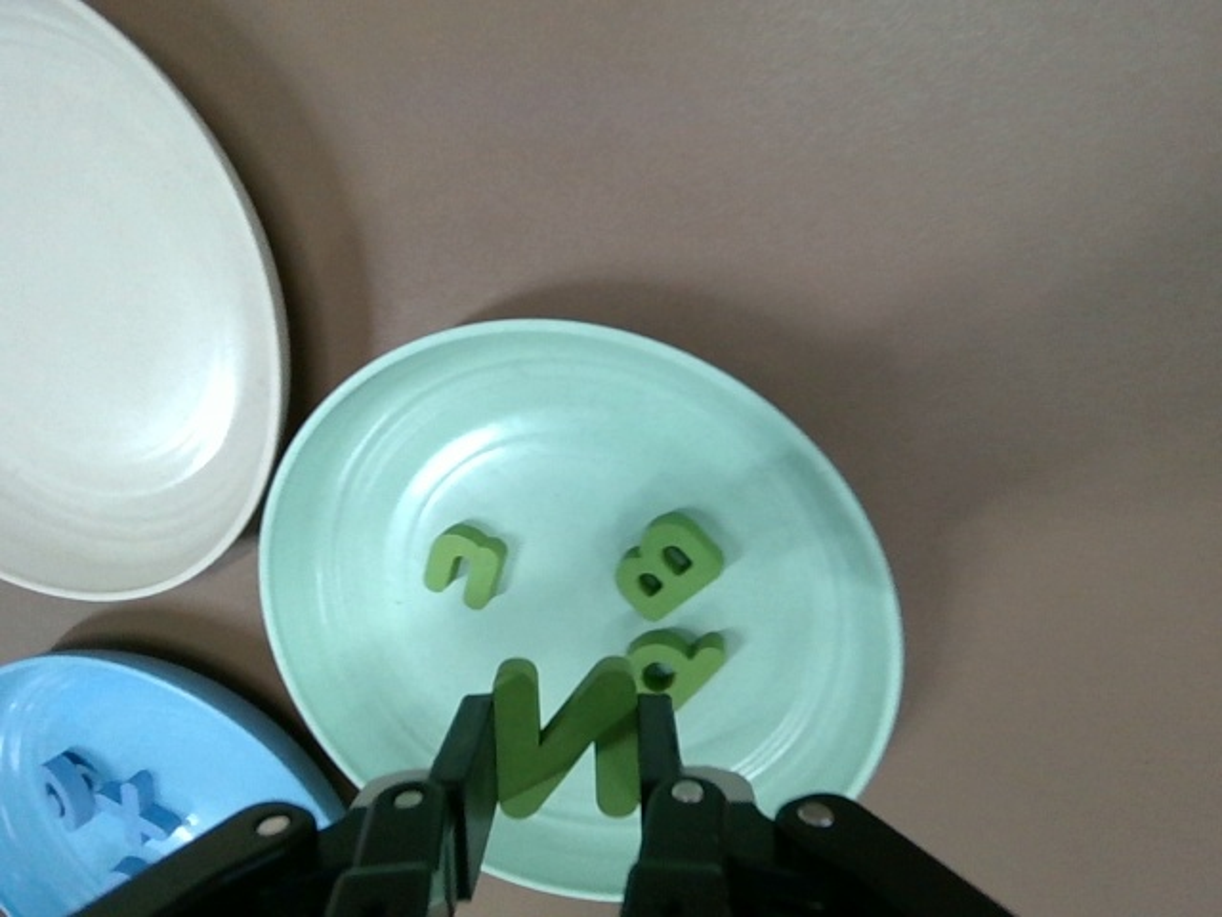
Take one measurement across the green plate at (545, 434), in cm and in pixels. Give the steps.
Physical size ≈ 19.1 cm
Edges: (262, 539), (890, 583)
Size in the image = √((890 − 262)² + (583 − 539)²) = 630 px
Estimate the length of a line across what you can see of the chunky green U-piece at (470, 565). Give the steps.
Physical size ≈ 2.4 cm
Edges: (432, 549), (499, 578)
Size in the image = √((499 − 432)² + (578 − 549)²) = 73 px
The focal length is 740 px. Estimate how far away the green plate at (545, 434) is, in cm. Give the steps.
Distance from the camera = focal length × physical size / size in the image = 740 × 19.1 / 630 = 22.4 cm
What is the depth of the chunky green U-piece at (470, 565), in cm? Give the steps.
Distance from the camera = focal length × physical size / size in the image = 740 × 2.4 / 73 = 24.3 cm
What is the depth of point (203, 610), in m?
0.290
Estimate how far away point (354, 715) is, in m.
0.263
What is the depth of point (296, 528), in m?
0.241
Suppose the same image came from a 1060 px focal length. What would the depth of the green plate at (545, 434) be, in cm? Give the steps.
Distance from the camera = focal length × physical size / size in the image = 1060 × 19.1 / 630 = 32.1 cm
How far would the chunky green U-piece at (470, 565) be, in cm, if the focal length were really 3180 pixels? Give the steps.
Distance from the camera = focal length × physical size / size in the image = 3180 × 2.4 / 73 = 104.5 cm
